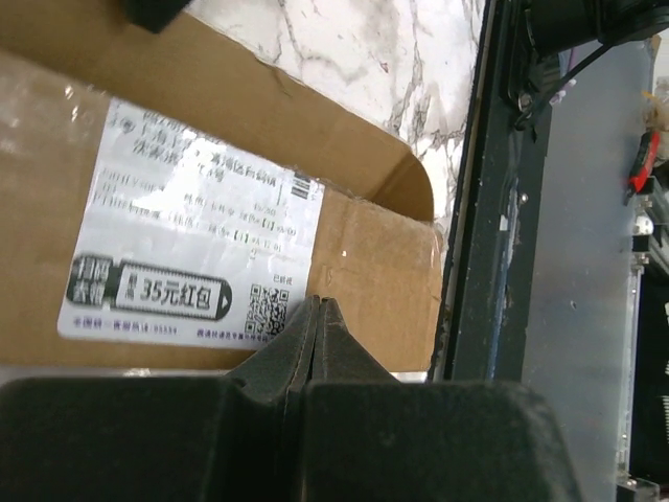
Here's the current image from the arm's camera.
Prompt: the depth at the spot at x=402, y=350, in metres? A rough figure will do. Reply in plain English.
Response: The spot at x=402, y=350 is at a depth of 0.18m.

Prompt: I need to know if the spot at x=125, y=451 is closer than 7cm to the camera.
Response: Yes.

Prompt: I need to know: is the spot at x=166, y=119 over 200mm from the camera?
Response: No.

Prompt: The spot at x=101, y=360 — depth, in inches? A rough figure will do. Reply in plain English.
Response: The range from the camera to the spot at x=101, y=360 is 4in.

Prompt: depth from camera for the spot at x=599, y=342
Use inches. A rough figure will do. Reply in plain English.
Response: The spot at x=599, y=342 is at a depth of 24in.

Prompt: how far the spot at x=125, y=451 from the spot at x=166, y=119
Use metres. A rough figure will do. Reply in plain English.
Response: The segment joining the spot at x=125, y=451 and the spot at x=166, y=119 has a length of 0.10m.

